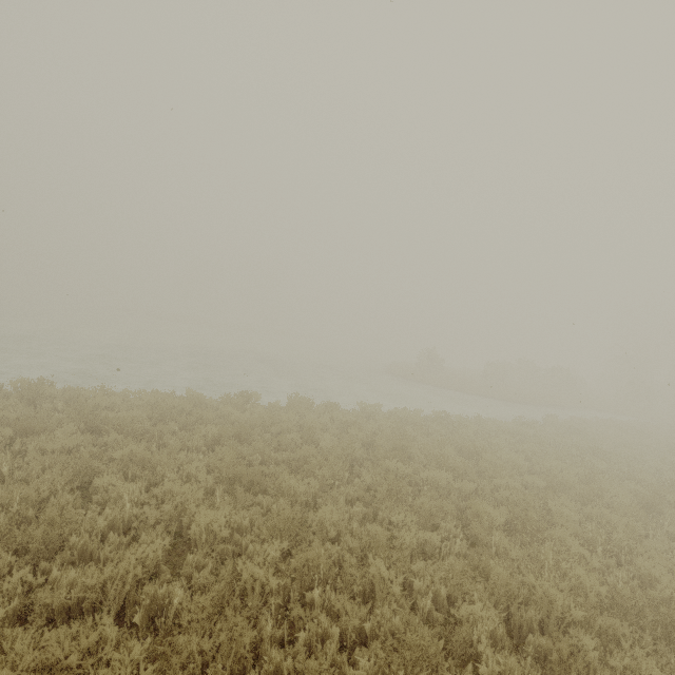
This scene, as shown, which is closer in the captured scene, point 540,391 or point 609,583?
point 609,583

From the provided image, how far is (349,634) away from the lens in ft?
12.6

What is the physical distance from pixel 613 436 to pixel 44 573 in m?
19.7

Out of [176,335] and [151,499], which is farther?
[176,335]

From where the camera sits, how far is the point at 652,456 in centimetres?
1310

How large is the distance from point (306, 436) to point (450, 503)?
4133mm

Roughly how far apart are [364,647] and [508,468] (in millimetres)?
7641

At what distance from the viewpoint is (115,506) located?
17.8 ft

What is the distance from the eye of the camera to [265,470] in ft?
23.5

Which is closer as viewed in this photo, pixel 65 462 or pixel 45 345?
pixel 65 462

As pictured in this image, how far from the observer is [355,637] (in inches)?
154

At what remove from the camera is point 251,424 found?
32.5ft

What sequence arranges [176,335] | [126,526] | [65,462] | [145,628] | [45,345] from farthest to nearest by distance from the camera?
[176,335]
[45,345]
[65,462]
[126,526]
[145,628]

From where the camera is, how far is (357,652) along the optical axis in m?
3.59

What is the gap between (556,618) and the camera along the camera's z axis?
436 cm

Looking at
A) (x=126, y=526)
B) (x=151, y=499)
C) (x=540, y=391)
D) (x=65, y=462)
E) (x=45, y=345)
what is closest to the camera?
(x=126, y=526)

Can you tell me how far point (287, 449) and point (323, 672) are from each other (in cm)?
571

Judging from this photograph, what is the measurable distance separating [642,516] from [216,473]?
9317 mm

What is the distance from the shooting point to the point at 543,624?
4441mm

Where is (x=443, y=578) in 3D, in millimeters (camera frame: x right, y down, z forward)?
(1526, 3470, 4859)

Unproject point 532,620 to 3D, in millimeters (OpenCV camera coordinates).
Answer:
(2500, 3638, 4336)
